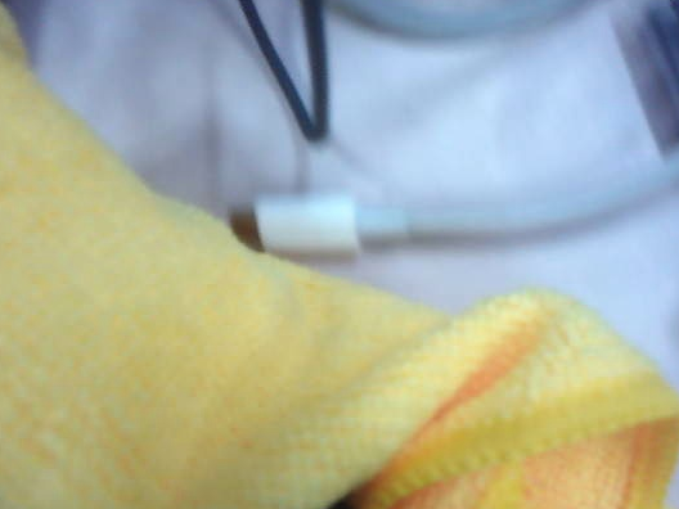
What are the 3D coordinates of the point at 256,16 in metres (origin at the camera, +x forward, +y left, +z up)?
(0.120, 0.017, 0.048)

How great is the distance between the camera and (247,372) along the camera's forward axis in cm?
7.7

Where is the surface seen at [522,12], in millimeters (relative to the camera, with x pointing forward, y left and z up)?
(115, -36, 48)

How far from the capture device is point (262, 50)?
0.119 m

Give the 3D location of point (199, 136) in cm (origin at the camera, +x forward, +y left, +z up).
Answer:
(12.1, 2.8, 2.4)

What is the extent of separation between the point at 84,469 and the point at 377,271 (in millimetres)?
58

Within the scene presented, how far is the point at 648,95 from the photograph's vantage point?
0.107m

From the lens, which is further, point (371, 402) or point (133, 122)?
point (133, 122)

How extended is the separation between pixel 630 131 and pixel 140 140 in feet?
0.316

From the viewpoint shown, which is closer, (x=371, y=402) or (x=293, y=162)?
(x=371, y=402)

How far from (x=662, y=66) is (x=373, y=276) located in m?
0.066

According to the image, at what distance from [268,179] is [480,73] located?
0.152 ft

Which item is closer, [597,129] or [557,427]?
[557,427]

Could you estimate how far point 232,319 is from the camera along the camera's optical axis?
0.259 ft

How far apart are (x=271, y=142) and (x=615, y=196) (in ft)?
0.216

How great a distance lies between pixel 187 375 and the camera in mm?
75

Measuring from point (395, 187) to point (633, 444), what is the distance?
0.060 metres

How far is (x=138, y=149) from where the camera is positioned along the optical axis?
0.123 meters

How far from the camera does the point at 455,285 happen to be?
4.17 inches

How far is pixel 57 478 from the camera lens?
0.069 metres

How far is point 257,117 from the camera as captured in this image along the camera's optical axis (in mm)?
119
